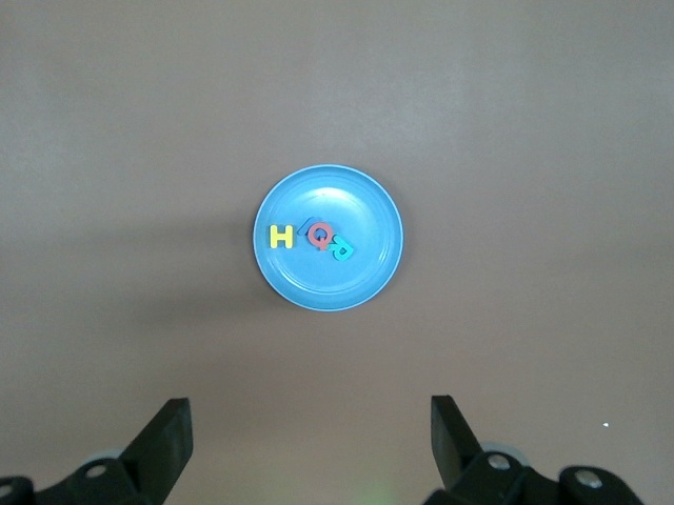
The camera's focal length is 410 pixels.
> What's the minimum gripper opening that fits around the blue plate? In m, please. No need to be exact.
0.20 meters wide.
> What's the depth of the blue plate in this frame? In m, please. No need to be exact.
I'd say 0.55 meters.
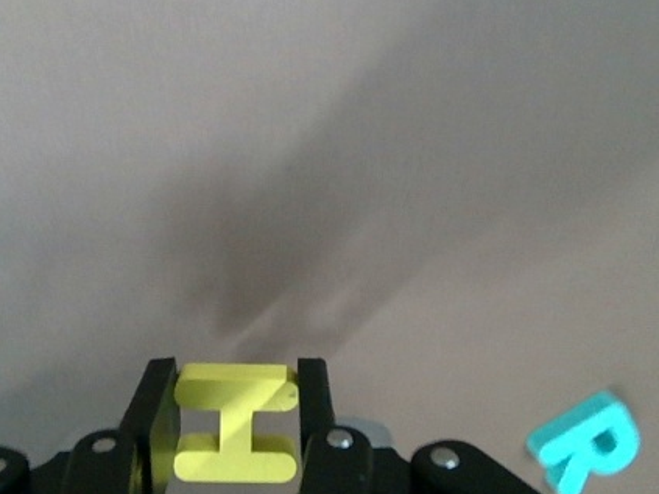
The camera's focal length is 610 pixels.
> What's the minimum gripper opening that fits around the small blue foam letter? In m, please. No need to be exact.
0.03 meters wide.
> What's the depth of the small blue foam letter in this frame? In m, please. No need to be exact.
I'd say 0.21 meters.
